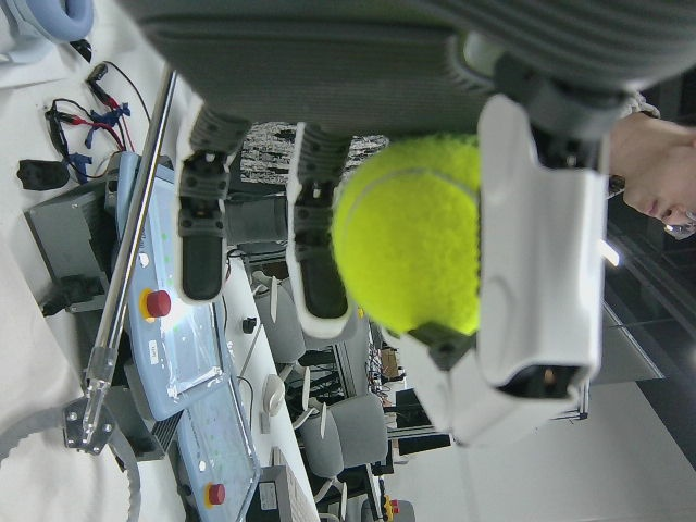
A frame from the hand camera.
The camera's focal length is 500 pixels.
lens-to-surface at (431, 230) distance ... 4.3 inches
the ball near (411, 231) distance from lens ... 4.3 inches
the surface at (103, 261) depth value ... 22.4 inches
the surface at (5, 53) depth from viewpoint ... 19.5 inches
